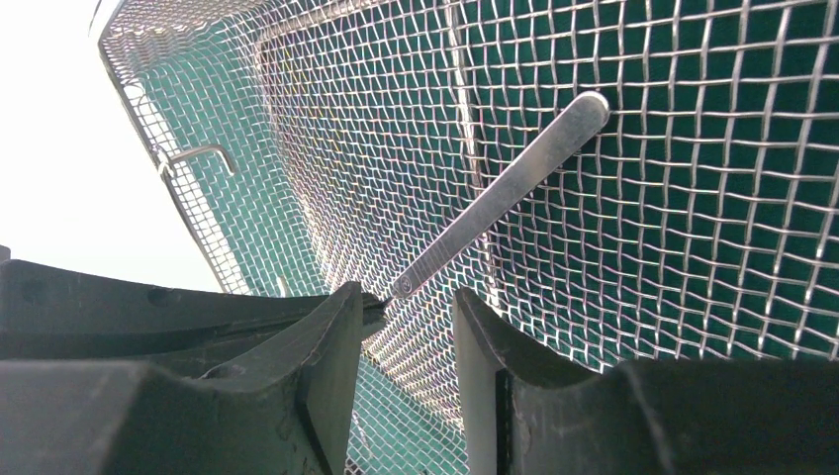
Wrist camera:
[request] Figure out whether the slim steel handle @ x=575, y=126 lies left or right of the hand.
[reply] right
